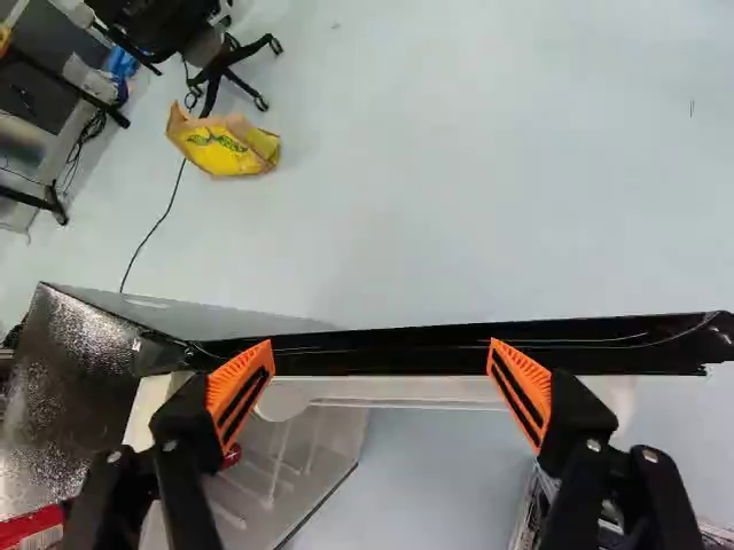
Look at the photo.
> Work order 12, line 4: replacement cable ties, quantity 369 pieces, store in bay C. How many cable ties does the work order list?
369 pieces
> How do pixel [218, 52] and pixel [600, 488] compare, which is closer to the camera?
pixel [600, 488]
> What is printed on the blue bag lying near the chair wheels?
The bag there is yellow, not blue.
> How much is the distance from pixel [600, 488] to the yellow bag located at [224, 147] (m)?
1.64
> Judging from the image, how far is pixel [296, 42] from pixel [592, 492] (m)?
2.14
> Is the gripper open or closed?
The gripper is open.
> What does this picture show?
A gripper with two orange-tipped fingers is seen above a pale floor, with a long black strip across the view, clear and silvery items nearby, and a crumpled bag and a wheeled chair base in the background.
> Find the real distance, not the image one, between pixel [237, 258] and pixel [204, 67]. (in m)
1.00
